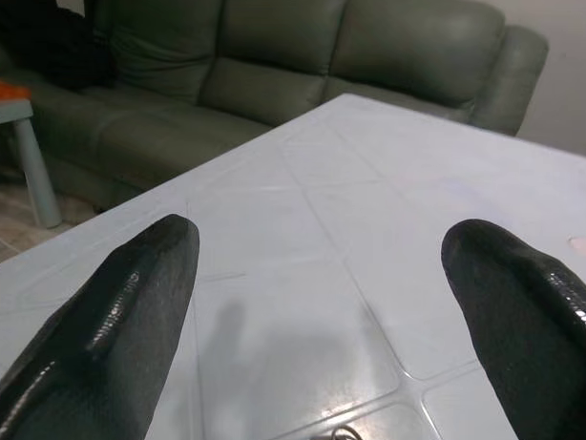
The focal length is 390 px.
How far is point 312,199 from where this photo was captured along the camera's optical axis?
0.374m

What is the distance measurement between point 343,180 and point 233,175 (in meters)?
0.119

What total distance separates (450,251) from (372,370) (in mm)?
134

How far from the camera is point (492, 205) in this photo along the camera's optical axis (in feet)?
1.422

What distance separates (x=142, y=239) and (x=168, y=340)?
2.2 cm

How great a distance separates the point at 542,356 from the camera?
0.219ft

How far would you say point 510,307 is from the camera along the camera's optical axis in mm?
75

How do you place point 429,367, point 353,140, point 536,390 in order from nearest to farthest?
point 536,390
point 429,367
point 353,140

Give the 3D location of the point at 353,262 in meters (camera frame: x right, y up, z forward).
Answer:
(0.046, -0.033, 0.296)

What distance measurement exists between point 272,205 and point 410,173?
0.210 meters

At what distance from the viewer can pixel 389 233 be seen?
0.344 meters

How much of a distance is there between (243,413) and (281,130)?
409 millimetres

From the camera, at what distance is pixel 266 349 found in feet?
0.699

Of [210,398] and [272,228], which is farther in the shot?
[272,228]

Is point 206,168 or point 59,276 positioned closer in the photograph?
point 59,276

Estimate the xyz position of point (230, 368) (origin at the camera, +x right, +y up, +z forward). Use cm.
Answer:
(-3.2, -7.6, 19.9)

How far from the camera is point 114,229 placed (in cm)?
28.0

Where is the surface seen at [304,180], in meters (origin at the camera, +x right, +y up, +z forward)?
(0.012, 0.041, 0.405)

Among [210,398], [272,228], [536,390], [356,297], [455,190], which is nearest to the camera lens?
[536,390]

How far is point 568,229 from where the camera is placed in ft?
1.350

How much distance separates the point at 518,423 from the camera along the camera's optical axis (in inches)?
2.93

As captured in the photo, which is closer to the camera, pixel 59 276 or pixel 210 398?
pixel 210 398

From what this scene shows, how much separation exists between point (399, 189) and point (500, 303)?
0.362 metres
